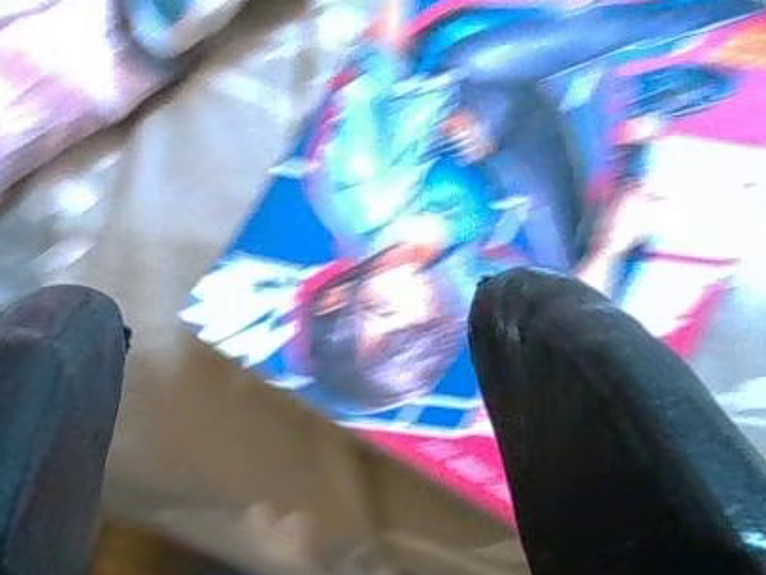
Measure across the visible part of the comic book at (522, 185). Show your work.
True size ~ 15.1 cm
Opposite edges: (335, 74), (718, 302)
Size in pixels = sqrt((718 - 335)**2 + (302 - 74)**2) = 446 px
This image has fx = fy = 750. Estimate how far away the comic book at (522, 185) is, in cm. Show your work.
Depth = focal length * true size / size in pixels = 750 * 15.1 / 446 = 25.4 cm
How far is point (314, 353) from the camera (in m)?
0.239
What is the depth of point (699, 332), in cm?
24.8
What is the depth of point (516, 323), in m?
0.088
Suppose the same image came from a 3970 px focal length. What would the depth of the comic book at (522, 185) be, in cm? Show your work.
Depth = focal length * true size / size in pixels = 3970 * 15.1 / 446 = 134.4 cm
